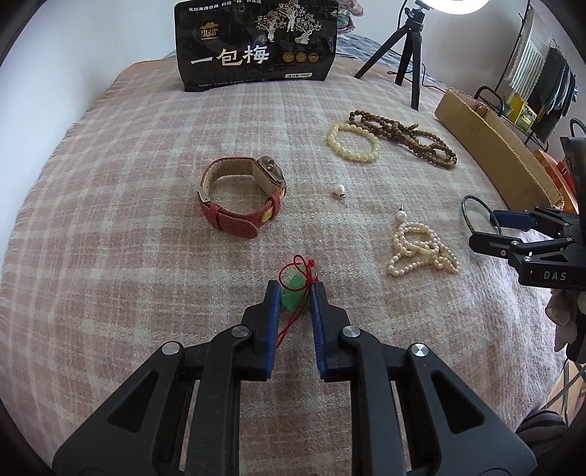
**Question:** Pixel (377, 380) is how far from pixel (229, 65)? Report lengths in cm.
**Answer:** 35.7 centimetres

**Question:** Pixel (256, 163) is how far from pixel (228, 88)? Report lengths in cm.
**Answer:** 19.6 centimetres

**Question:** Pixel (211, 56) is how far from pixel (299, 417)? Report lengths in cm.
**Answer:** 38.3 centimetres

**Question:** From the camera, how far is pixel (211, 56)? Report lengths in cm.
**Answer:** 22.6 centimetres

**Question:** Tell me the distance from the viewpoint to pixel (228, 88). Report lengths in cm.
**Answer:** 26.2 centimetres

**Question:** Can you tell how far pixel (229, 65) is from the camera? Report lengths in cm.
**Answer:** 24.7 centimetres

**Question:** Distance of pixel (299, 417) from the lens? Report lengths in cm.
**Answer:** 9.1 centimetres

**Question:** Seen from the camera, which is farther off, pixel (256, 163) or pixel (306, 109)?
**Answer:** pixel (306, 109)

